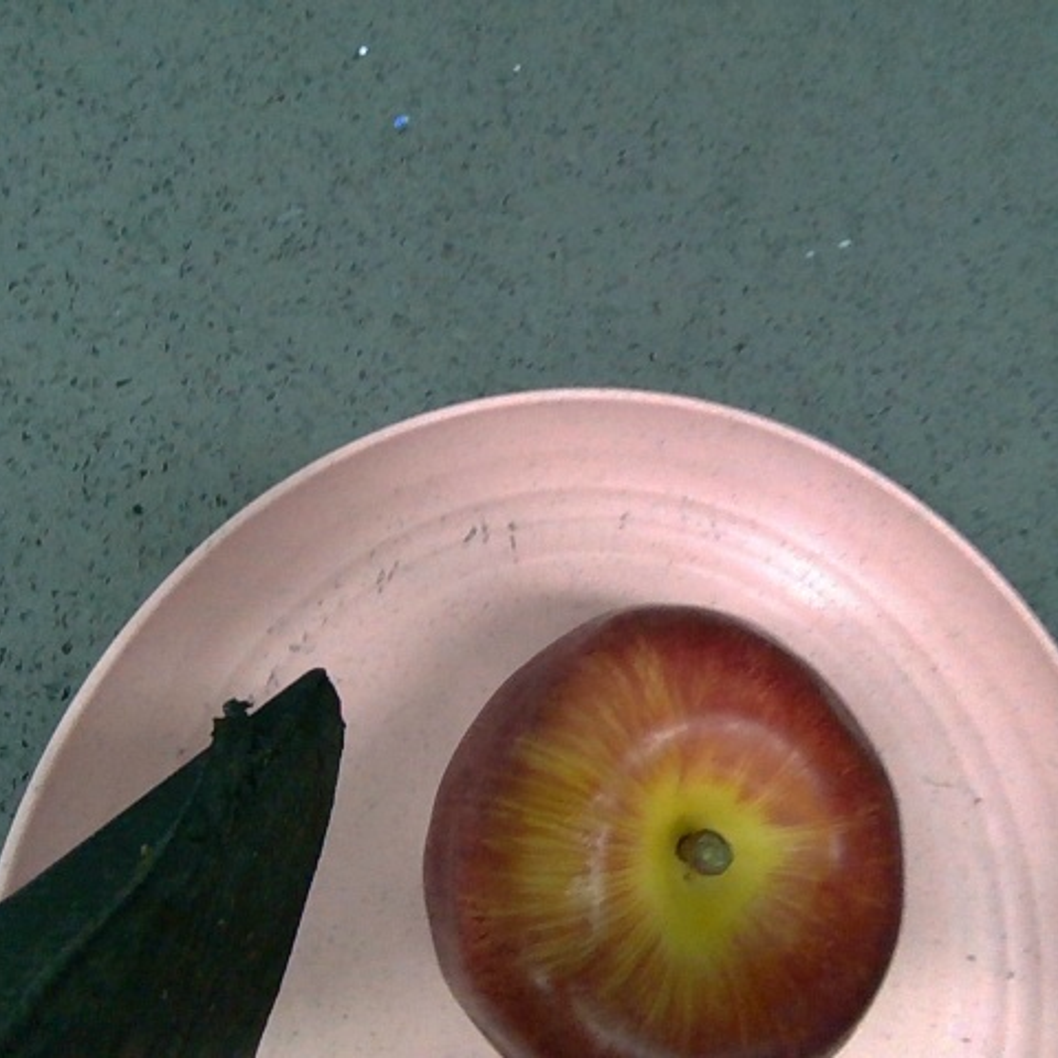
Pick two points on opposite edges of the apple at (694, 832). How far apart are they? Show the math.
Real size: about 7.2 cm
Edges: (428, 832), (898, 832)
Apparent size = 898 - 428 = 470 px
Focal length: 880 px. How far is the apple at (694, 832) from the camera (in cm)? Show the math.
Depth = focal length * real size / apparent size = 880 * 7.2 / 470 = 13.5 cm
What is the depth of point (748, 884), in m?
0.124
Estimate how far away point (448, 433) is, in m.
0.193
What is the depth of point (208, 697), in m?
0.177
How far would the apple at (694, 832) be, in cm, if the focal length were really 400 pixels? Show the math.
Depth = focal length * real size / apparent size = 400 * 7.2 / 470 = 6.1 cm
